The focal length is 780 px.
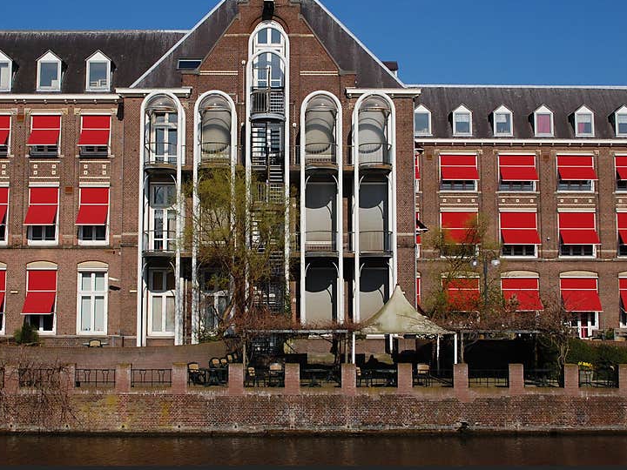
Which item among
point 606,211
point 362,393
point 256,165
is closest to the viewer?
point 362,393

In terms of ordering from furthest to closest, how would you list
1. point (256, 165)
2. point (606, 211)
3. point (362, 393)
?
point (606, 211)
point (256, 165)
point (362, 393)

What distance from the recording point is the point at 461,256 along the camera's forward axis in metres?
47.1

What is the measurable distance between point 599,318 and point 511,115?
14.8 meters

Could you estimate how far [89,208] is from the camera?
43.7 m

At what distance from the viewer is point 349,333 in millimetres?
33616

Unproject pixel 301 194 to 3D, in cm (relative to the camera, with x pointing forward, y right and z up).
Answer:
(3961, -60, 205)

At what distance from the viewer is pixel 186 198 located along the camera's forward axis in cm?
4038

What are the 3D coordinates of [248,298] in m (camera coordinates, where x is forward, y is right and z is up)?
(36.62, -3.05, -3.01)

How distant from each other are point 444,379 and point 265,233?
38.3 feet

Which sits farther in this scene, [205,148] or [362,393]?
[205,148]

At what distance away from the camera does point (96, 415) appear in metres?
28.9

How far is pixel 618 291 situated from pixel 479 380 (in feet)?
80.9

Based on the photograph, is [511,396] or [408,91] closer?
[511,396]

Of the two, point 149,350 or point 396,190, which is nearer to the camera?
point 149,350

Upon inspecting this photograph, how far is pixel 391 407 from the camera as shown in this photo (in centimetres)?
2910

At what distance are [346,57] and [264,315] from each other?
17.6 meters

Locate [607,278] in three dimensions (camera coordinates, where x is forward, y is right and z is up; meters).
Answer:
(51.03, 18.99, -2.79)

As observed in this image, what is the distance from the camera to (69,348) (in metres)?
33.1

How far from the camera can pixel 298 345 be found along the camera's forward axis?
39.1 m

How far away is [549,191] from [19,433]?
36.9 m

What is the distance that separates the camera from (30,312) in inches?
1656

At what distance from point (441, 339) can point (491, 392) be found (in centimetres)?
801
